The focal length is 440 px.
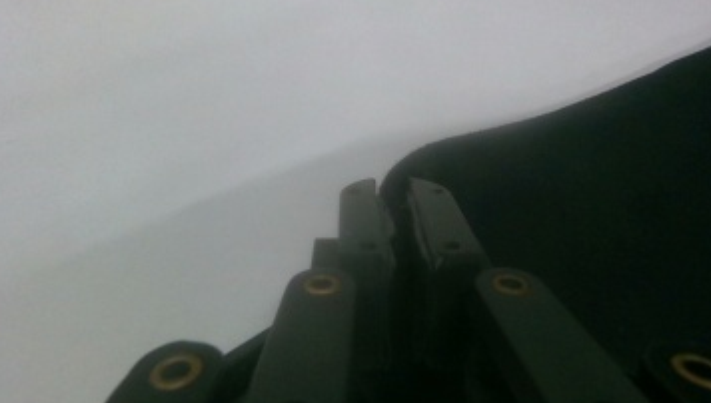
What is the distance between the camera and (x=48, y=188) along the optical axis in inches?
4.86

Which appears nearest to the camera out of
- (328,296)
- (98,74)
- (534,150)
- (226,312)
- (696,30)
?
(328,296)

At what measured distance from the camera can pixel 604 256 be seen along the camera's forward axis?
5.56 inches

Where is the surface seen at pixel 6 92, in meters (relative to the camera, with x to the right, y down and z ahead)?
(-0.110, -0.034, 0.133)

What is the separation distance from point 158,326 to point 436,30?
0.528ft

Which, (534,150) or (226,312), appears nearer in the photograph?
(226,312)

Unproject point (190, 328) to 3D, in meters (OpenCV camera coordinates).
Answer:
(-0.044, 0.034, 0.117)

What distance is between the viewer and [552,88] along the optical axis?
0.193 metres

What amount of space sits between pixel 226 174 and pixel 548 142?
0.121 m

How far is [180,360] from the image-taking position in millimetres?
61

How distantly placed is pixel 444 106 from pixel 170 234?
0.112 meters

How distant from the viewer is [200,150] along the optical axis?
0.460 ft

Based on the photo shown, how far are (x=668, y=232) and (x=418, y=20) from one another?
13.1cm

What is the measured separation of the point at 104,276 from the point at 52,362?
0.023m

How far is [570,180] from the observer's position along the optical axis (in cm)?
16.2

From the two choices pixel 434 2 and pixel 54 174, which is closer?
pixel 54 174

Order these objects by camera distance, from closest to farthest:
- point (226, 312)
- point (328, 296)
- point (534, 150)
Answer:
point (328, 296), point (226, 312), point (534, 150)

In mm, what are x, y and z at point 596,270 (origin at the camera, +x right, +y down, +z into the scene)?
(75, 21, 136)

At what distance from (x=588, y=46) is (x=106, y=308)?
232 mm

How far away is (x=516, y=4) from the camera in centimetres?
21.6

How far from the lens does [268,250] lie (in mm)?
131

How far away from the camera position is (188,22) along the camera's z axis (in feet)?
0.532

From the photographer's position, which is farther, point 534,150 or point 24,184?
point 534,150
